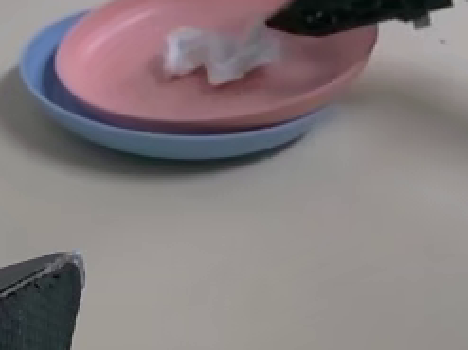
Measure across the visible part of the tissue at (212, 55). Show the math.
True size ≈ 7.6 cm
Edges: (163, 61), (281, 49)
Size in pixels = √((281 - 163)² + (61 - 49)²) = 119 px
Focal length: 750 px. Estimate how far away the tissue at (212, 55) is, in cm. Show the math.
Depth = focal length · true size / size in pixels = 750 · 7.6 / 119 = 47.9 cm
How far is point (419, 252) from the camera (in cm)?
34.0
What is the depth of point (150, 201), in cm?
36.2
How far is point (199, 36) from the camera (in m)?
0.48
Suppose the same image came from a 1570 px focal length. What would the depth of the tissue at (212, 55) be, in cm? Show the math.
Depth = focal length · true size / size in pixels = 1570 · 7.6 / 119 = 100.3 cm
